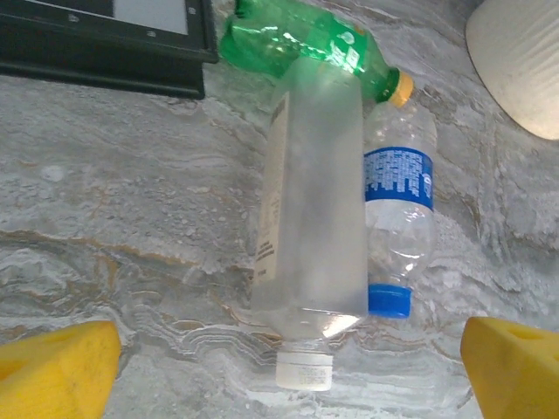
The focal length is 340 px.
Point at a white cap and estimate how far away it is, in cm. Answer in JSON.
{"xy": [300, 370], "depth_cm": 17.3}
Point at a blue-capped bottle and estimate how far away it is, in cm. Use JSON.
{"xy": [400, 135], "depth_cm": 24.5}
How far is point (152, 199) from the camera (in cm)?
21.0
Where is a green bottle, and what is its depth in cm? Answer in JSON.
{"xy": [268, 32], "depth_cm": 23.5}
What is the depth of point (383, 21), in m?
0.386
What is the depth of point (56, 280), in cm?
17.5
